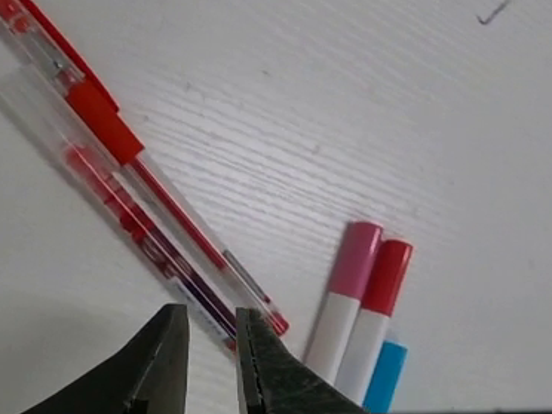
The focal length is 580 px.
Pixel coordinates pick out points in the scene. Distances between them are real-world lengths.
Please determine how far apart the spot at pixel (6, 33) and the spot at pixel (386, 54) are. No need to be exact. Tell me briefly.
That's roughly 14 centimeters.
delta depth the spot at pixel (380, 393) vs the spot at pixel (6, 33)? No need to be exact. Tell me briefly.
The spot at pixel (380, 393) sits 4 centimeters further back.
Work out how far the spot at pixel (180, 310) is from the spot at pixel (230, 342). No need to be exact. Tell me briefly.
Around 7 centimeters.
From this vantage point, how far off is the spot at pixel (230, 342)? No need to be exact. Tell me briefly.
Looks like 21 centimeters.
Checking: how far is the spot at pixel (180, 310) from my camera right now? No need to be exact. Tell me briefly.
It's roughly 14 centimeters from the lens.
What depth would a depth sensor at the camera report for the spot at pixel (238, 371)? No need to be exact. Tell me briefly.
I'd estimate 11 centimeters.
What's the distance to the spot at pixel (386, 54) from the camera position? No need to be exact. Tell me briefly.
24 centimeters or so.
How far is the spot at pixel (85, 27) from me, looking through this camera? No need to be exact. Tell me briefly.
It's roughly 20 centimeters from the lens.
